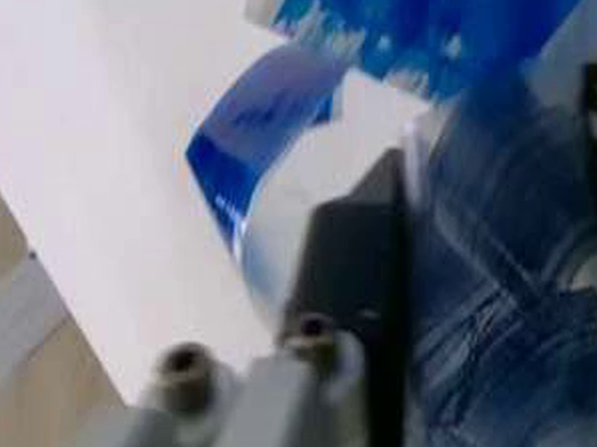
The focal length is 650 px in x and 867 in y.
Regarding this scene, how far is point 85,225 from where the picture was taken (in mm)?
731

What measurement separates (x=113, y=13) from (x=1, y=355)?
190.7 cm

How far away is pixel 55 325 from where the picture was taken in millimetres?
2226

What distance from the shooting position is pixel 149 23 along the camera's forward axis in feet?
1.506

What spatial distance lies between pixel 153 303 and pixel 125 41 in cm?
22.6

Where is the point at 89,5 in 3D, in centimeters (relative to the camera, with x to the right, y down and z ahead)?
(-15.4, -12.4, 52.1)

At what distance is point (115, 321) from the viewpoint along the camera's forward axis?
778 millimetres

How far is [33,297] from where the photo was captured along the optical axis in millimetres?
2269

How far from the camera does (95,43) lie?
0.539 meters

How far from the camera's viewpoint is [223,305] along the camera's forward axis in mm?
533

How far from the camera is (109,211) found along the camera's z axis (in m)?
0.658

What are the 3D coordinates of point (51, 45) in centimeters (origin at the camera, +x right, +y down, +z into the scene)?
(-21.2, -11.8, 61.4)

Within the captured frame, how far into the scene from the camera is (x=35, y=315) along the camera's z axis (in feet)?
7.373

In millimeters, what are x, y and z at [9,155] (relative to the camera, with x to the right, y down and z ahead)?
(-341, -63, 857)

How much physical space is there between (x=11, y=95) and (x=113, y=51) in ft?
0.971
